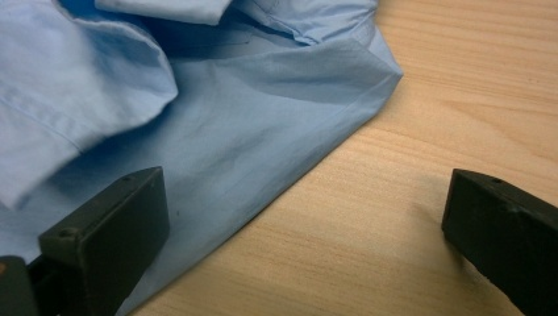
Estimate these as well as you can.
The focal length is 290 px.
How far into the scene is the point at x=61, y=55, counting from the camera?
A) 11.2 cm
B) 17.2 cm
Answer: A)
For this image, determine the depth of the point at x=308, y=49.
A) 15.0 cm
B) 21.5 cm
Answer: A)
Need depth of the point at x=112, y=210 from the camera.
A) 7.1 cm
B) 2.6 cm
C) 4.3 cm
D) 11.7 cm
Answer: A)
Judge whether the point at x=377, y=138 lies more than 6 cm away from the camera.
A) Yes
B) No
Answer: A)
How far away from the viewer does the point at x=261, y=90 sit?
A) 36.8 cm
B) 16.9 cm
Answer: B)
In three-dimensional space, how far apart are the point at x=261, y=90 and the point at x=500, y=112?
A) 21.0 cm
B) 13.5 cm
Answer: B)
